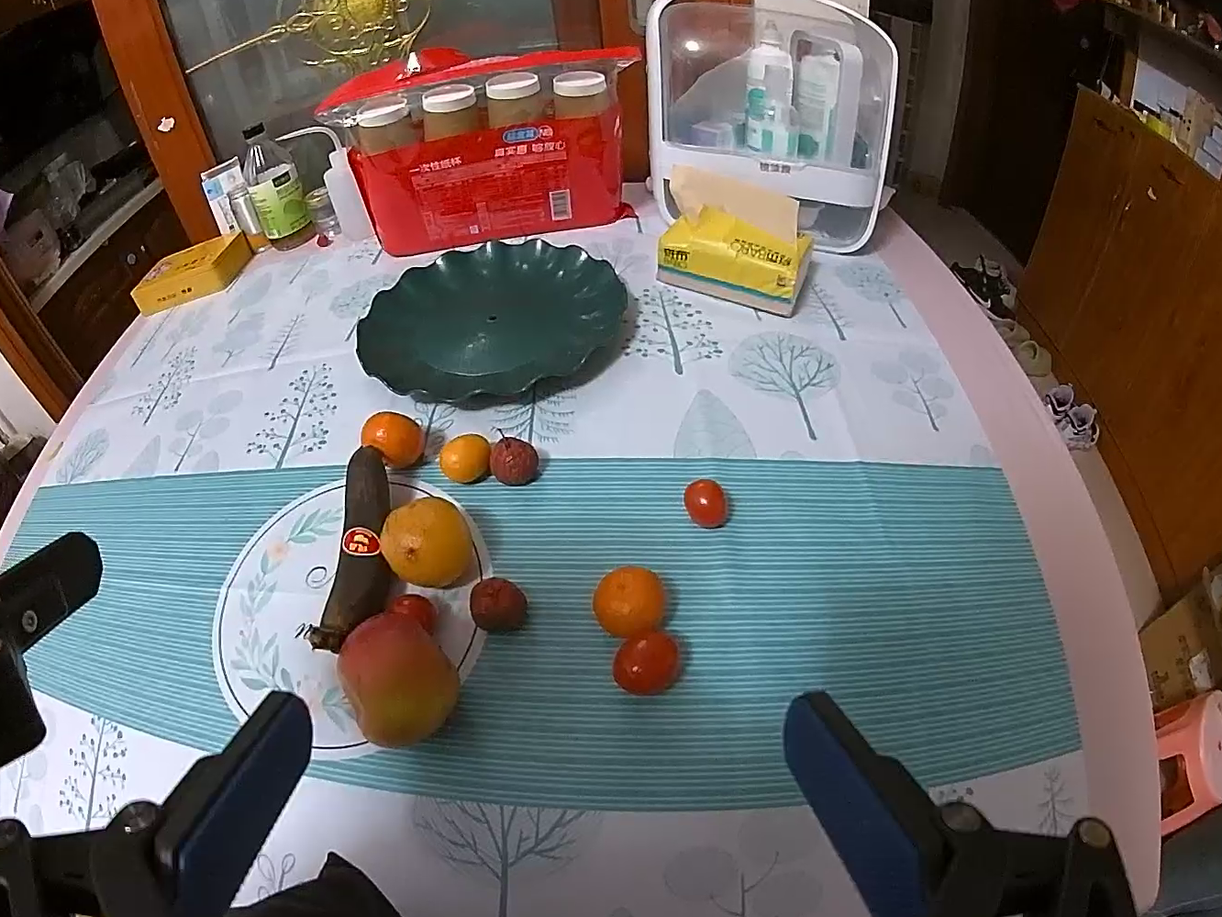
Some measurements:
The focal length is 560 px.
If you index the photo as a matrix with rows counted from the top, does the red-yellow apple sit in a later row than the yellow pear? yes
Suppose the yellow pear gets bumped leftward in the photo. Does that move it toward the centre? no
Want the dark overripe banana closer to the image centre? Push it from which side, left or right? left
